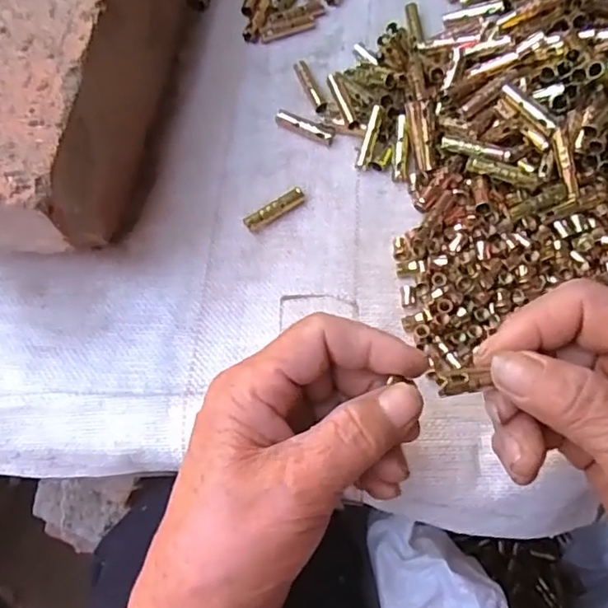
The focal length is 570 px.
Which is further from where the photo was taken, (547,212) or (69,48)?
(547,212)

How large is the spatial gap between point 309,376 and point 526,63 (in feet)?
0.85

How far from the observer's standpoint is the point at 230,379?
0.21 m

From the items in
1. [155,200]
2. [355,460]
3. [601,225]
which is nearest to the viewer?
[355,460]

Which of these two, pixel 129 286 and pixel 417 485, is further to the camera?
pixel 129 286

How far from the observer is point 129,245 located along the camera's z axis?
0.34 metres

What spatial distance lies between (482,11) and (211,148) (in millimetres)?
206

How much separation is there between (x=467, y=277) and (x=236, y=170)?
0.516 feet

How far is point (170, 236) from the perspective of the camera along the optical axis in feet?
1.12

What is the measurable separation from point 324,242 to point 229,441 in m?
0.17

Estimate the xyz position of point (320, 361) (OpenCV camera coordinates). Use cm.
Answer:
(0.6, 2.1, 21.0)

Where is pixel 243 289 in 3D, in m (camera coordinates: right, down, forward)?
(-0.034, -0.008, 0.325)

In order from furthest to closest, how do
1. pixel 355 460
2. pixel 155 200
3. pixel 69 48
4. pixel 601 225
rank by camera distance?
pixel 155 200, pixel 601 225, pixel 69 48, pixel 355 460

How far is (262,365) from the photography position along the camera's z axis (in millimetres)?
207

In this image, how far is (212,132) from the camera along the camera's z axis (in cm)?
37.4

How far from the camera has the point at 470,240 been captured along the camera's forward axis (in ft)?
1.06

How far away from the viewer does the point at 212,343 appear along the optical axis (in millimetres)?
313

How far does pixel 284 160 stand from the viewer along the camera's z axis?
0.36 m

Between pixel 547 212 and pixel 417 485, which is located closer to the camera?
pixel 417 485

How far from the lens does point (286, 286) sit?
0.33 metres

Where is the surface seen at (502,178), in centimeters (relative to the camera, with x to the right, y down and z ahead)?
(11.4, -7.2, 32.6)

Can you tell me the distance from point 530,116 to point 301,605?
28.6 centimetres

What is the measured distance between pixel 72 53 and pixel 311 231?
15.5 cm
